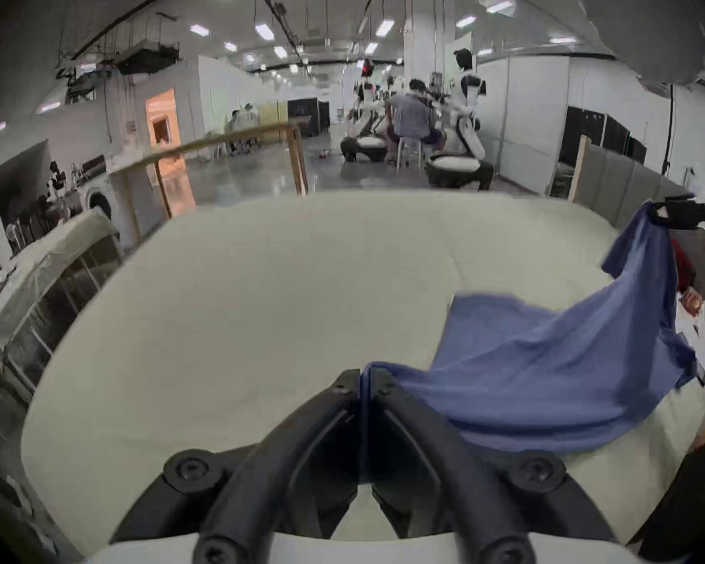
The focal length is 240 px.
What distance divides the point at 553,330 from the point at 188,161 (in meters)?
7.740

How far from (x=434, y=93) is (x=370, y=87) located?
1455 millimetres

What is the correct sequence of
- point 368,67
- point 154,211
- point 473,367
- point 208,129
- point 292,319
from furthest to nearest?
point 208,129 → point 368,67 → point 154,211 → point 292,319 → point 473,367

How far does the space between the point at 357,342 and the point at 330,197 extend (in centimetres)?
66.0

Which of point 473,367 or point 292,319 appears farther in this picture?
point 292,319

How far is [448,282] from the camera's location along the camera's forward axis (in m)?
0.456

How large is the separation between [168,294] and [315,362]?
0.408m

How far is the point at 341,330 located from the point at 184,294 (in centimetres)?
37.2

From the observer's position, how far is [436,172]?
2214mm

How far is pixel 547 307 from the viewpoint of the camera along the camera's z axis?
374mm

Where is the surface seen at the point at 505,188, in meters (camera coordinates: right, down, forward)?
(1.904, -1.142, 2.440)

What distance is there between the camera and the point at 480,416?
0.223m

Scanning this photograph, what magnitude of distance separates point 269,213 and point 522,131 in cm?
315.7

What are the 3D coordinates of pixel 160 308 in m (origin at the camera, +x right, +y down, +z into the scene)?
(-0.423, 0.064, 0.424)

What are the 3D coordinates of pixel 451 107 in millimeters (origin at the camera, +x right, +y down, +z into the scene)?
(899, -1598, 1703)

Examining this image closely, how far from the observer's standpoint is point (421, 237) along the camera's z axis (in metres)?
0.601

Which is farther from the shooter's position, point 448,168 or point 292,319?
point 448,168

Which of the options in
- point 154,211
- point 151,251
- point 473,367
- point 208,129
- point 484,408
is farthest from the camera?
point 208,129

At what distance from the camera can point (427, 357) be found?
327 mm

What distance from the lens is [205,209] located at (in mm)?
871

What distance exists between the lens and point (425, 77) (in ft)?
12.738

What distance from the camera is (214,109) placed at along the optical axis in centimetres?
481.7
